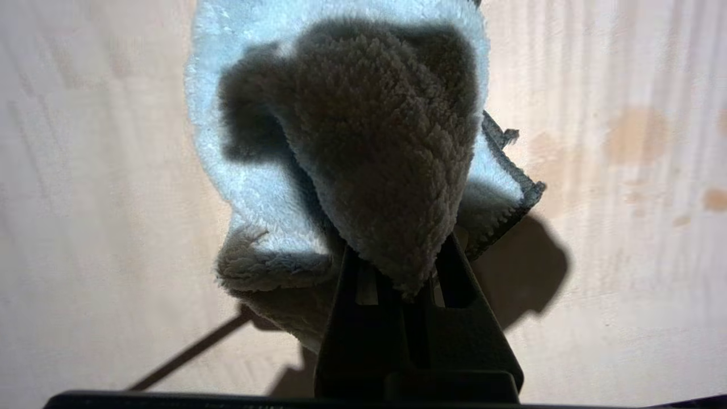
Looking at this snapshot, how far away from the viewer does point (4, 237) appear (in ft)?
0.492

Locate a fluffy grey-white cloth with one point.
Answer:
(364, 130)

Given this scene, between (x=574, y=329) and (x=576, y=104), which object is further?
(x=574, y=329)

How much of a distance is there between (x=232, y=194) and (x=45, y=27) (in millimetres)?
94

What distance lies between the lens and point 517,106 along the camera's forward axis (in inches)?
5.79

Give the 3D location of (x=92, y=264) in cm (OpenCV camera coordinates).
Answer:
(-11.6, 2.3, 15.5)

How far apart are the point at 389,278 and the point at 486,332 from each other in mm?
26

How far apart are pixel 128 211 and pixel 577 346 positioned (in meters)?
0.216

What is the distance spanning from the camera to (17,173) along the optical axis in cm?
14.3

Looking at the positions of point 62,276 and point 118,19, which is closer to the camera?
point 118,19

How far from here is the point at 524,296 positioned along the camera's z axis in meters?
0.174

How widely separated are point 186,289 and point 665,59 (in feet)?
0.722

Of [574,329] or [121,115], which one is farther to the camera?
[574,329]

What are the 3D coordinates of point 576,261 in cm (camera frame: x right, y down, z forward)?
(9.7, 2.4, 16.8)

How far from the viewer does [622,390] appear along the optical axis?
7.78 inches

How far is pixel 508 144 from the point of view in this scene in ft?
0.487

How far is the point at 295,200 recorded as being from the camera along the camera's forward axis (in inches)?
4.55

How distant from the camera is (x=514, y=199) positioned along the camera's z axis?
12.5 centimetres
